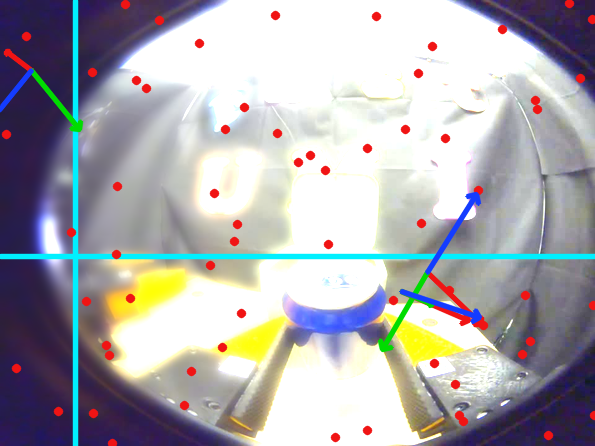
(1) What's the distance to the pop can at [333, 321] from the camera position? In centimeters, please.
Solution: 8.9 centimeters from the camera.
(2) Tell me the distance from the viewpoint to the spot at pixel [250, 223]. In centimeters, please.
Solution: About 81.4 centimeters from the camera.
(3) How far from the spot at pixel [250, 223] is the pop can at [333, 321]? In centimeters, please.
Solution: I'd say 75.9 centimeters.
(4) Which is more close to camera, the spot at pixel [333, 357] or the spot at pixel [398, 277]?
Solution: The spot at pixel [333, 357] is closer.
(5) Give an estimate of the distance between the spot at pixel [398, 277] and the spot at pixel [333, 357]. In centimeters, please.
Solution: My estimate is 66.1 centimeters.
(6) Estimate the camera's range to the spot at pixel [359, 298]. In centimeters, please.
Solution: The depth is 9.3 centimeters.
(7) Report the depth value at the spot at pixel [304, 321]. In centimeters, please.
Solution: The spot at pixel [304, 321] sits about 9.5 centimeters away.
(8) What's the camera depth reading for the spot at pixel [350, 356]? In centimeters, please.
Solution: About 9.5 centimeters.
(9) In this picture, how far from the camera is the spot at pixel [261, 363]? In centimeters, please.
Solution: The camera is 7.1 centimeters from the spot at pixel [261, 363].
